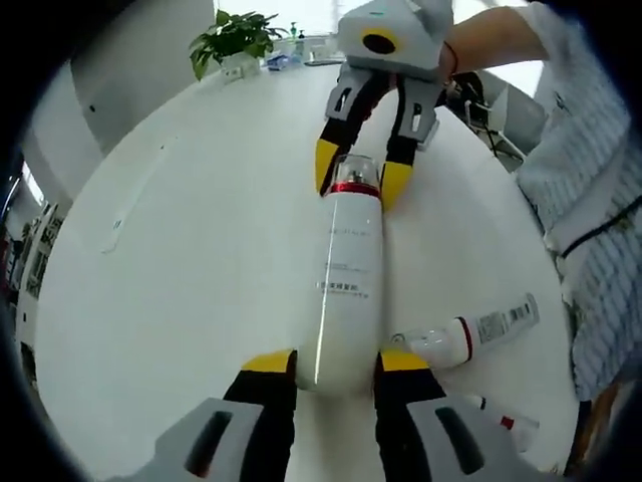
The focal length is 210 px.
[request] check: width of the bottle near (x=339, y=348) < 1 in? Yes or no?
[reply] no
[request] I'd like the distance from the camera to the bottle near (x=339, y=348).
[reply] around 8.9 cm
